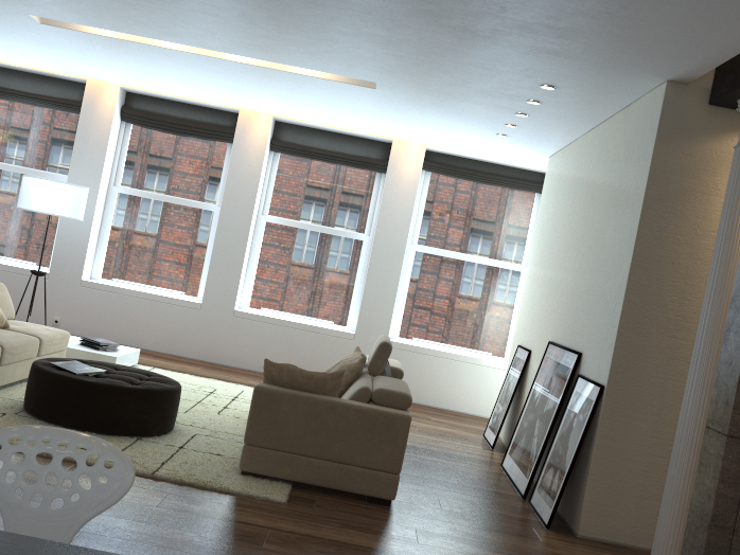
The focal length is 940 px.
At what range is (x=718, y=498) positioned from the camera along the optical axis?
4.01 m

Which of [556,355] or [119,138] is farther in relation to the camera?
[119,138]

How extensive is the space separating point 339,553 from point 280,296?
270 inches

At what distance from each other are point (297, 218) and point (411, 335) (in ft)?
6.51

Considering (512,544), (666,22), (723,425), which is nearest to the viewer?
(723,425)

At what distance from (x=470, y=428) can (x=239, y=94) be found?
430cm

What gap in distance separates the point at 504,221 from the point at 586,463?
220 inches

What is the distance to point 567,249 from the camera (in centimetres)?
814

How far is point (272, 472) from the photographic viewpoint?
584 centimetres

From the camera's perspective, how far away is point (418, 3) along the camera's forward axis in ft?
17.9

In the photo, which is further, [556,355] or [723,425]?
[556,355]

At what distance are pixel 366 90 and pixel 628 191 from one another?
281 centimetres

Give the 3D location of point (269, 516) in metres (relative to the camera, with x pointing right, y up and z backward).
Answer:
(-0.55, -1.30, -5.12)

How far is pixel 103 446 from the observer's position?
8.23 ft

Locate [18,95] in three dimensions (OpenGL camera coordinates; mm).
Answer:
(-4222, 2184, -11248)

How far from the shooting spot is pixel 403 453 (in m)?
5.84

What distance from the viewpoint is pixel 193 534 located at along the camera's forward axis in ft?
14.9

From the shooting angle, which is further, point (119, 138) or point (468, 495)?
point (119, 138)

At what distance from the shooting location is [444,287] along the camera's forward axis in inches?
449

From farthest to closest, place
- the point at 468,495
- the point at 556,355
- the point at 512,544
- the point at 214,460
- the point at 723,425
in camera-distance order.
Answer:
the point at 556,355
the point at 468,495
the point at 214,460
the point at 512,544
the point at 723,425

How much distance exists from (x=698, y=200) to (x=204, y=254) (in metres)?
6.75

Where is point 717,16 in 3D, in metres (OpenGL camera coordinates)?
(1.73, 1.30, -4.69)

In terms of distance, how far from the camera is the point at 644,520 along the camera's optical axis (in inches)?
239
